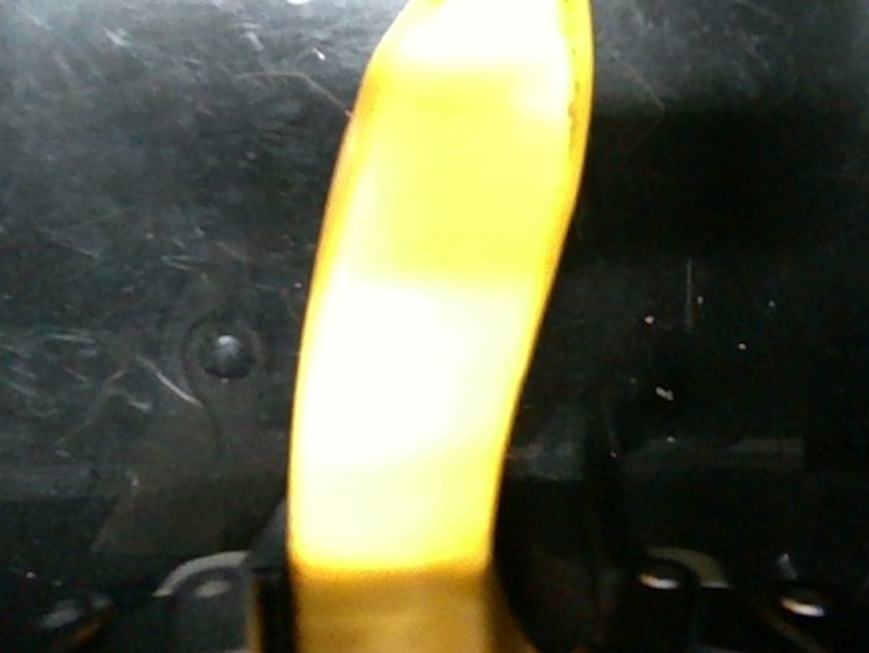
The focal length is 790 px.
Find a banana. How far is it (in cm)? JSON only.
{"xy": [459, 160], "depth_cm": 10.5}
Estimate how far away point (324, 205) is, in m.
0.142
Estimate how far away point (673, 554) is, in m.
0.121
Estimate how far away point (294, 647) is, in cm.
11.9
